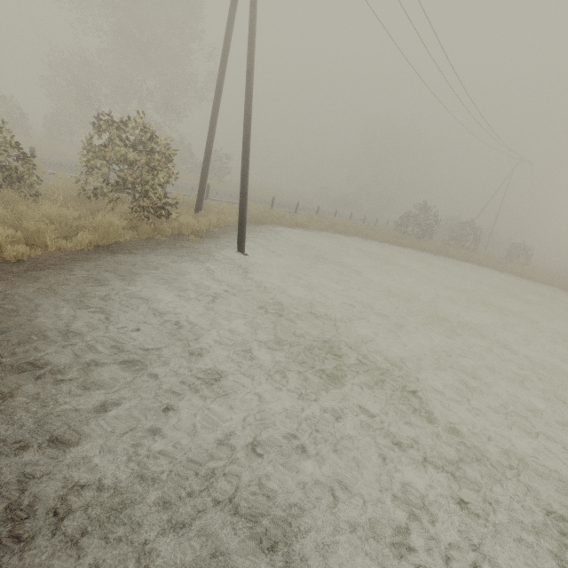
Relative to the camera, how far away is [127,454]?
264 cm

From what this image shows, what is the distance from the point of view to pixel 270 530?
7.86 ft

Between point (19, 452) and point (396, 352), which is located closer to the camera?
point (19, 452)

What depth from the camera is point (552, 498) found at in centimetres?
357

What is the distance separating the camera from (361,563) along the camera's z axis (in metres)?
2.36

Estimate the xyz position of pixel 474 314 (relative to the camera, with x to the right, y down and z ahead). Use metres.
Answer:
(6.99, 1.12, 10.43)

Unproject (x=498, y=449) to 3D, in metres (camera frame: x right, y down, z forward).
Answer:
(3.11, 2.40, 4.12)

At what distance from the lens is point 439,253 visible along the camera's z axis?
80.1 ft

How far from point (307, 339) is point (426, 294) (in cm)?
785

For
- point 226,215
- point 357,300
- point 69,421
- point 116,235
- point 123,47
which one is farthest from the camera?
point 123,47

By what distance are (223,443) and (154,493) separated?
756 mm

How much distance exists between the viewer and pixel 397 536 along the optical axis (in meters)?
2.63

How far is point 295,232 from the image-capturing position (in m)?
16.2

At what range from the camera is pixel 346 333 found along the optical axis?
6262mm

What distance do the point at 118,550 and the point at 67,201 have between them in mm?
9504

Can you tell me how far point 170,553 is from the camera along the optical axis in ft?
6.84

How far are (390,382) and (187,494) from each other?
146 inches

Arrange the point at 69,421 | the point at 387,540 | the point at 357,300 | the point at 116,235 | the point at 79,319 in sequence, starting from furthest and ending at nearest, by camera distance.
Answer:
the point at 357,300, the point at 116,235, the point at 79,319, the point at 69,421, the point at 387,540

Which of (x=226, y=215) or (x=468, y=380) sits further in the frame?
(x=226, y=215)

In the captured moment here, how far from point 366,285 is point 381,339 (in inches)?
158

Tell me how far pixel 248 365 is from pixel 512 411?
4877 mm

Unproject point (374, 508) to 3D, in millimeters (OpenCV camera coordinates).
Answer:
(896, 2230, 2826)

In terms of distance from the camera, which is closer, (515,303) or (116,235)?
(116,235)
